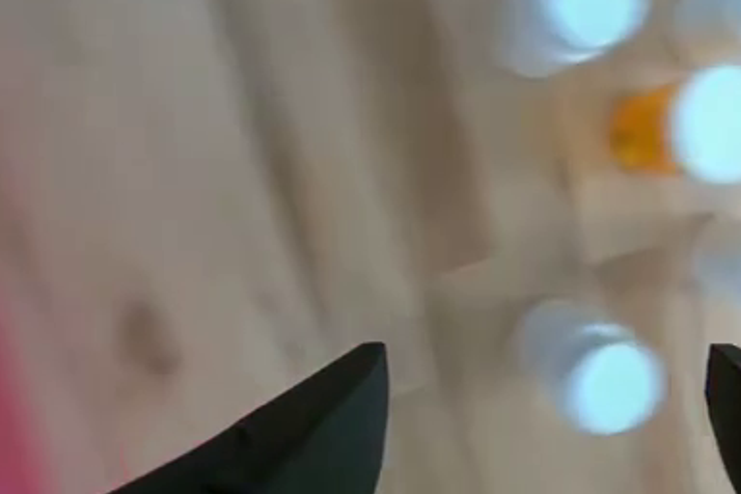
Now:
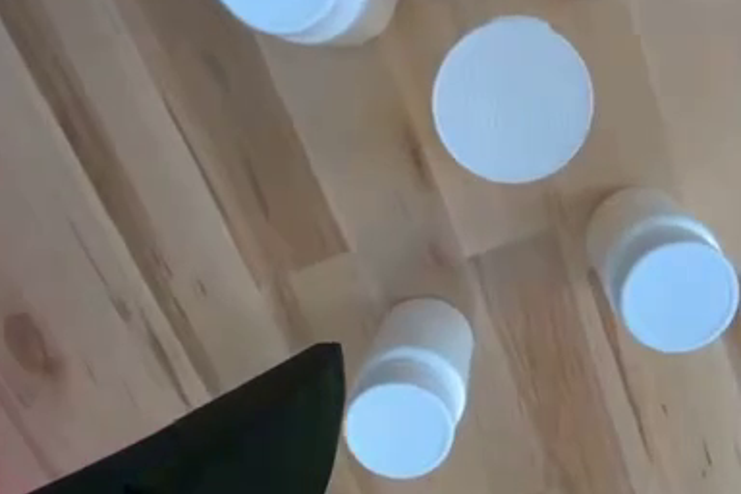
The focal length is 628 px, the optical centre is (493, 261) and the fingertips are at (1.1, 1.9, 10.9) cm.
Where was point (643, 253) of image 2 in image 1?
out of view
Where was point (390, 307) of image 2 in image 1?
[530, 306]
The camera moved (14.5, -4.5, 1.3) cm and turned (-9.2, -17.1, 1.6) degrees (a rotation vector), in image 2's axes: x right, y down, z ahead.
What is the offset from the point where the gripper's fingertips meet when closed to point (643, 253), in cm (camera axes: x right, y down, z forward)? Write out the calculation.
Match in image 1: out of view, so can't triangulate
Depth ≈ 18.3 cm
Right of the camera = (x − centre x) × depth / focal length = (643 − 493) × 18.3 / 628 = 4.4 cm
Down from the camera = (y − centre y) × depth / focal length = (253 − 261) × 18.3 / 628 = -0.2 cm
From the fingertips = (right, down, depth) − fingertips = (4.4, -0.2, 18.3) − (1.1, 1.9, 10.9) = (3.3, -2.1, 7.4) cm
If I closed now, would that point be between the fingertips? no
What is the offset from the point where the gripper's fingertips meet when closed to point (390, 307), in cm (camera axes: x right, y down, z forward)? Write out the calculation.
Match in image 1: (530, 306)
Lens distortion: small
Without the rotation = (530, 306) rotated by (9.2, 17.1, -1.6) degrees = (728, 200)
Parallax in x = 728 − 390 = 338 px
Pixels from centre = 728 − 493 = 235 px
Depth = (focal length × move right − pixels from centre × move ahead) / parallax = (628 × 14.5 − 235 × 1.3) / 338 = (9106 − 305.5) / 338 = 8800.5 / 338 = 26.0 cm
Right of the camera = (x − centre x) × depth / focal length = (390 − 493) × 26.0 / 628 = -4.3 cm
Down from the camera = (y − centre y) × depth / focal length = (307 − 261) × 26.0 / 628 = 1.9 cm
From the fingertips = (right, down, depth) − fingertips = (-4.3, 1.9, 26.0) − (1.1, 1.9, 10.9) = (-5.4, 0.0, 15.1) cm
If I closed now, would that point be between the fingertips? no
